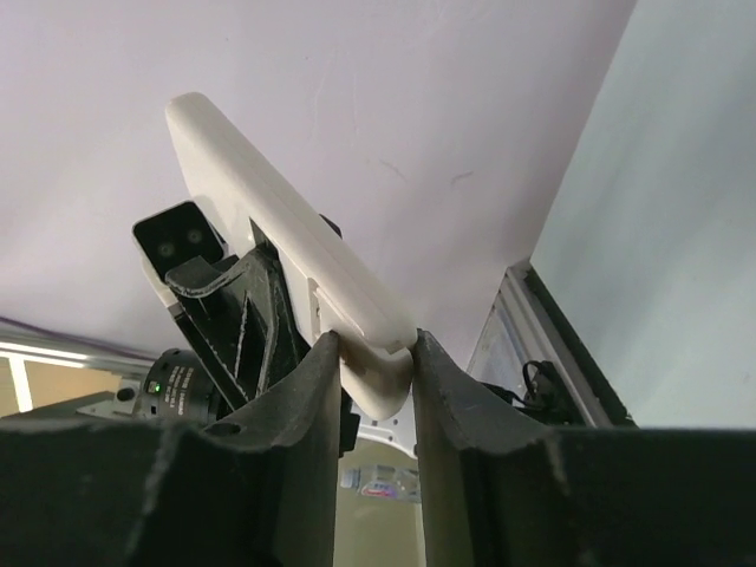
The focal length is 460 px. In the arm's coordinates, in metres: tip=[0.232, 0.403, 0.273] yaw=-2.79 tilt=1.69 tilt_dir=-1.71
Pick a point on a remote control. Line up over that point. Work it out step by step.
Remote control: pixel (295, 248)
Going straight down, the gripper lands at: (379, 338)
Gap right in the picture: about 0.024 m, after correcting for the viewing angle (in raw pixels, the point is left of the landing spot)
Gap up in the picture: about 0.000 m
Picture right, in the arm's axes = (cos(yaw), sin(yaw)) = (cos(-2.79), sin(-2.79)) = (-0.939, -0.344)
Picture up, in the arm's axes = (-sin(yaw), cos(yaw)) = (0.344, -0.939)
Move = gap right * picture right + gap up * picture up = 0.024 * (-0.939, -0.344) + 0.000 * (0.344, -0.939) = (-0.023, -0.008) m
New position = tip + move = (0.232, 0.403) + (-0.023, -0.008) = (0.209, 0.395) m
Distance to move = sqrt((-0.023)^2 + (-0.008)^2) = 0.024 m
Lined up to begin with (within 0.02 m)? 0.024 >= 0.02, so no
